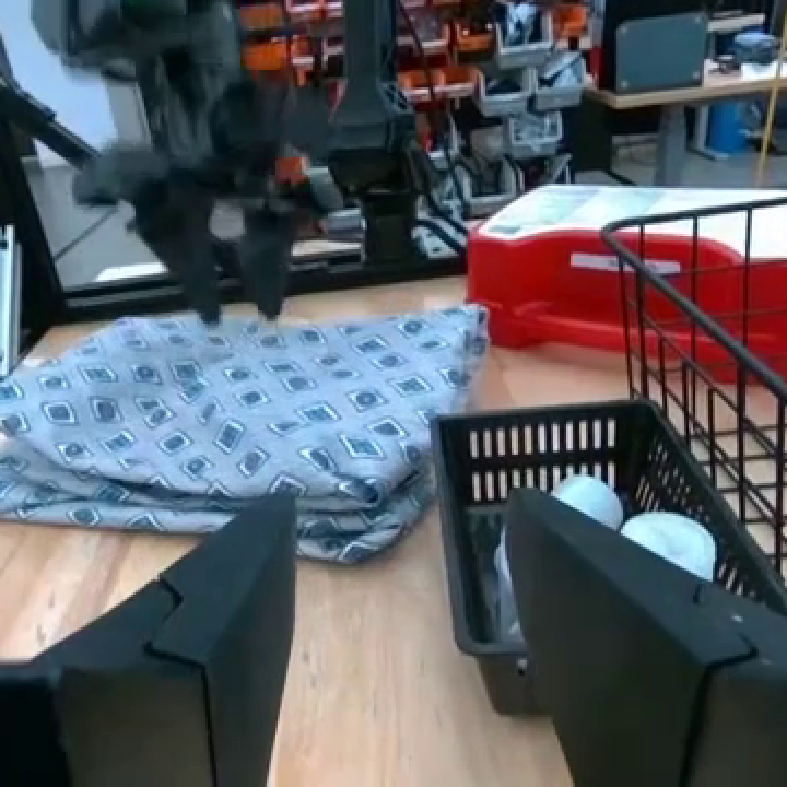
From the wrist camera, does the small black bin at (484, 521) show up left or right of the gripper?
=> right
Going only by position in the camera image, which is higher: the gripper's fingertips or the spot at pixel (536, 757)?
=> the gripper's fingertips
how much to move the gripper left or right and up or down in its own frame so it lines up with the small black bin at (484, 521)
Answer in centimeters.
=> right: 6.9 / down: 13.4
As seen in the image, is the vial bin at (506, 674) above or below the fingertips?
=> below
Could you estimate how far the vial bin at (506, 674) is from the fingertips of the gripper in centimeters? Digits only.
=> 17.4
